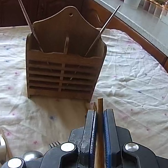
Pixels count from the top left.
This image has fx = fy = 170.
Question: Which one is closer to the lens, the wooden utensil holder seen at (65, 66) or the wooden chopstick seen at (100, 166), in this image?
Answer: The wooden chopstick

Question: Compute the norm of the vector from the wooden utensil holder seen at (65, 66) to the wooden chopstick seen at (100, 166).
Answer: 230 millimeters

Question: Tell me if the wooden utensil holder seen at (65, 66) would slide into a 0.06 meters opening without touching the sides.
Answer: Nope

